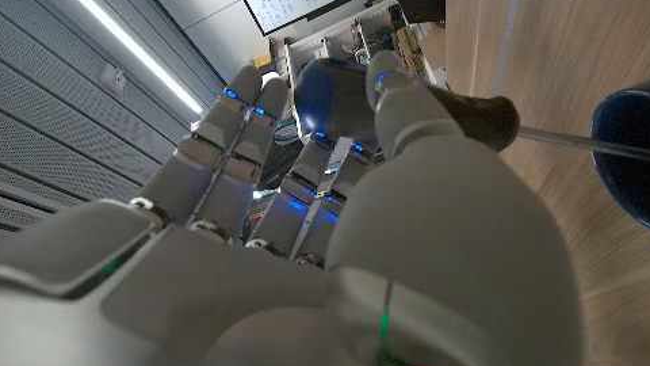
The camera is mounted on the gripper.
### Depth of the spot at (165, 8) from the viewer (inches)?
Looks like 88.8 inches.

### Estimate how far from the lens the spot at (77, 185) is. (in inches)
Maybe 51.2 inches.

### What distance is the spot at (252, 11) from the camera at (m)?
About 2.168 metres.

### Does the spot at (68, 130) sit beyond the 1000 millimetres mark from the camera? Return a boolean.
true

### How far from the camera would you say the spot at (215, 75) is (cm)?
It's about 276.0 centimetres away.

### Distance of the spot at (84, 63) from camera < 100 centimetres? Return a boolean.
false

